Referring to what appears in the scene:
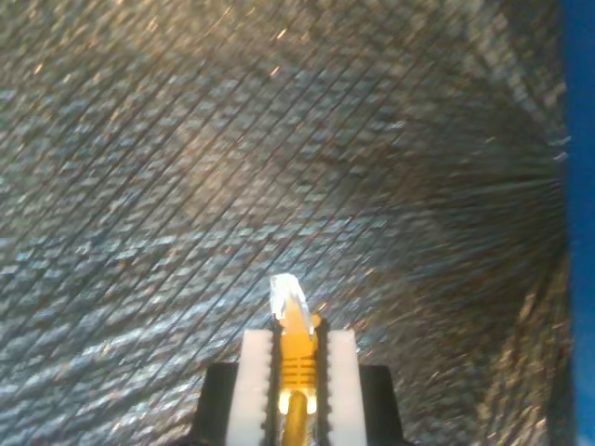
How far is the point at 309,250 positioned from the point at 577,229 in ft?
0.530

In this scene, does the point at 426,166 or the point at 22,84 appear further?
the point at 426,166

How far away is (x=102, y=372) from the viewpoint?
271mm

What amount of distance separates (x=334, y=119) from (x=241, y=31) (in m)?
0.064

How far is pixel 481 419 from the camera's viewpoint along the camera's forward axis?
12.13 inches

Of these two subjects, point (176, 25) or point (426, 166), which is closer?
point (176, 25)

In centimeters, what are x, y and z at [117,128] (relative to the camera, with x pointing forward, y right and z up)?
(27.3, -9.0, 4.4)

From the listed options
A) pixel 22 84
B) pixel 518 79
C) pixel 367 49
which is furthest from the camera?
pixel 518 79

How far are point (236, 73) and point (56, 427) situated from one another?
0.621 feet

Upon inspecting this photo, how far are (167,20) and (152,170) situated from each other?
0.072 metres

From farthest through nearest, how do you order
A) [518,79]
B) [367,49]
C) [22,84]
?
[518,79] > [367,49] > [22,84]

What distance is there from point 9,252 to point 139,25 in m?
0.122

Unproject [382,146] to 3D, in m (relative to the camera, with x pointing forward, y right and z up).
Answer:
(0.302, 0.042, 0.040)

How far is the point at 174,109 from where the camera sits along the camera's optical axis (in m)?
0.279

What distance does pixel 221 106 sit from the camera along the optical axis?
0.930 ft

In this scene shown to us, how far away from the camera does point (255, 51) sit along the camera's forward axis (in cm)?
28.5

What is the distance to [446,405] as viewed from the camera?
30.5 centimetres

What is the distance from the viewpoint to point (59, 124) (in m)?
0.267

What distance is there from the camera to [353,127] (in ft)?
0.980

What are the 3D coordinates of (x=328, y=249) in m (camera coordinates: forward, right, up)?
(0.296, 0.013, -0.015)

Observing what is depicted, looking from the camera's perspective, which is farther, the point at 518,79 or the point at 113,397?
the point at 518,79

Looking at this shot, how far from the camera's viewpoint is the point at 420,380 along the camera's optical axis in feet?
0.995

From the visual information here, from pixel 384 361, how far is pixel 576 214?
144mm
